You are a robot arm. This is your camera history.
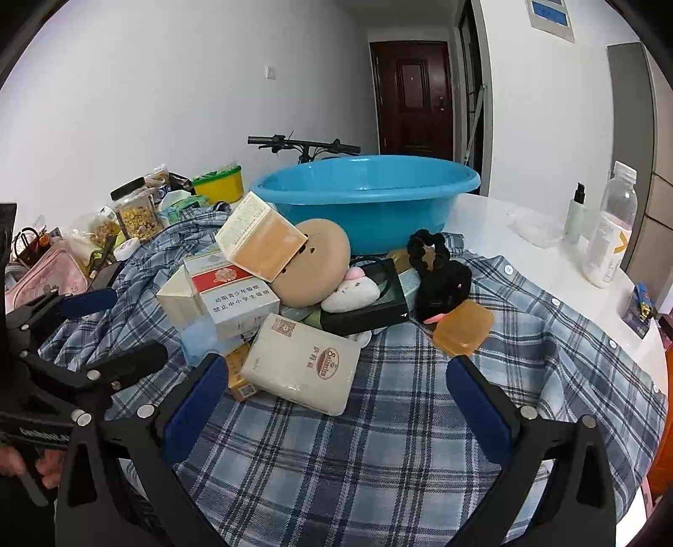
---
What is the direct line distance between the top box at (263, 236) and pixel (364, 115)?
348.0 cm
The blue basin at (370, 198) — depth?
23.0 cm
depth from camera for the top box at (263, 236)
18.5 cm
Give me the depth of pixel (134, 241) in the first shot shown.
42.3 cm
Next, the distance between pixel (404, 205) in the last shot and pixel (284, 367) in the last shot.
19.3 cm
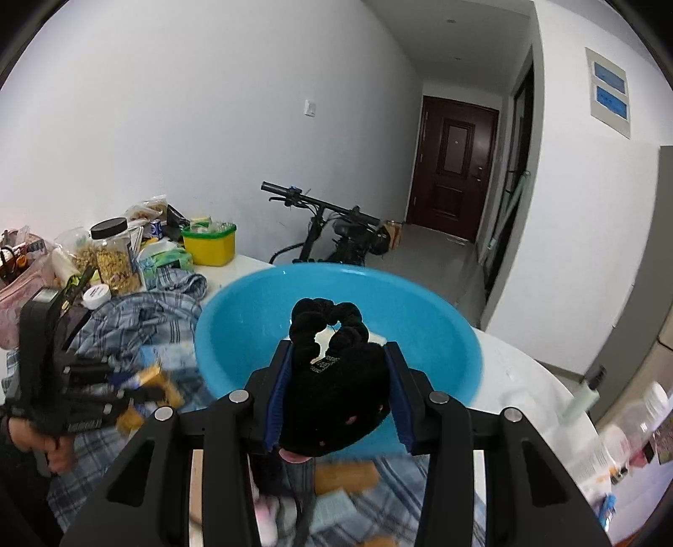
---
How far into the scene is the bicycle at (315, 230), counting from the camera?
99.8 cm
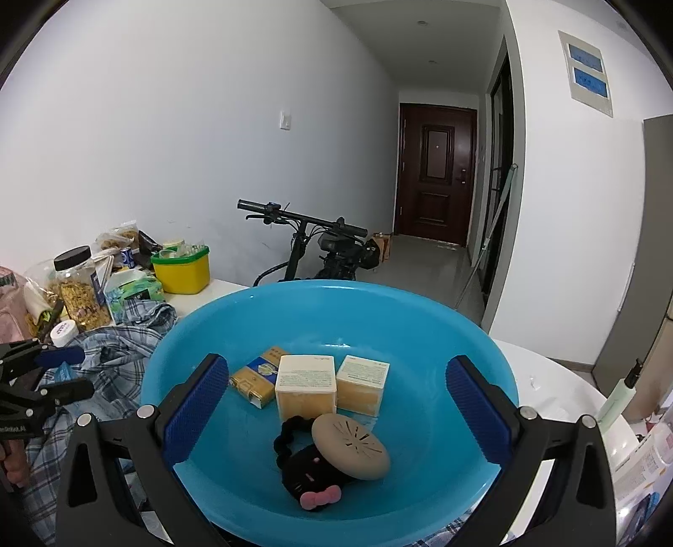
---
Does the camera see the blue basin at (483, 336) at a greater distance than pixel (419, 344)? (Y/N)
N
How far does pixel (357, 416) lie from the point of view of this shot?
25.9 cm
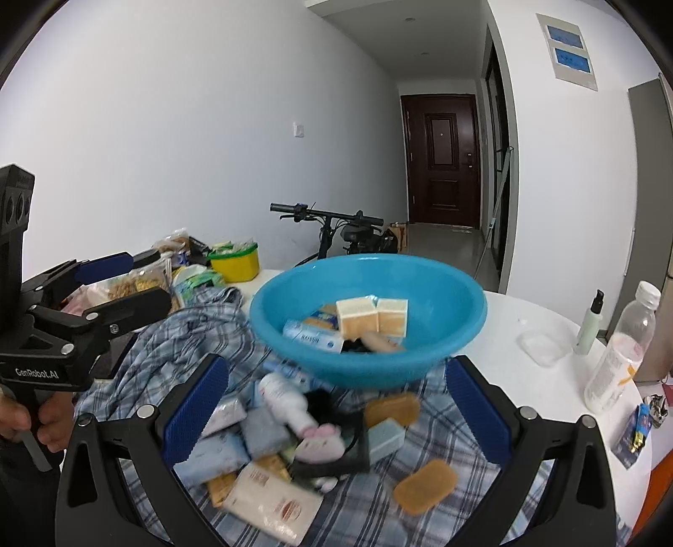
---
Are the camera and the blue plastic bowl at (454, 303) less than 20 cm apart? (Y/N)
N
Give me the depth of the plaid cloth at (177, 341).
40.1 cm
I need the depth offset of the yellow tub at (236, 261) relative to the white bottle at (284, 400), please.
42.3 cm
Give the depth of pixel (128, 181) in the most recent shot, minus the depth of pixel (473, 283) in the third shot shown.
-192.4 cm
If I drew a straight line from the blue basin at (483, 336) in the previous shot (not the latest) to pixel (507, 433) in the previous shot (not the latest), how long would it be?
21.5 cm
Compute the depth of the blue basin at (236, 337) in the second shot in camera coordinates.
32.5 cm
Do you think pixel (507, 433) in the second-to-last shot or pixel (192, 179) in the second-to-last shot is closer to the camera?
Pixel (507, 433) in the second-to-last shot
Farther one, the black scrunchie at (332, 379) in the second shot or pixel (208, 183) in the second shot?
Pixel (208, 183) in the second shot
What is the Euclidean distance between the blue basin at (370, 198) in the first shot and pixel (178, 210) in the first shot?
51.0 cm
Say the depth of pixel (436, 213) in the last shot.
384.8 cm
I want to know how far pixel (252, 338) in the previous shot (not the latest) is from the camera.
32.8 cm
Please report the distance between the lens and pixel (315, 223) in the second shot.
98.1 cm
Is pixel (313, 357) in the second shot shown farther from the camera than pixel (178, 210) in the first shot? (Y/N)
N
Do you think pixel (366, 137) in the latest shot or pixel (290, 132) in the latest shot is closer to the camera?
Pixel (290, 132) in the latest shot
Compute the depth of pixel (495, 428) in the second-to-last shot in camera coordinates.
6.2 cm
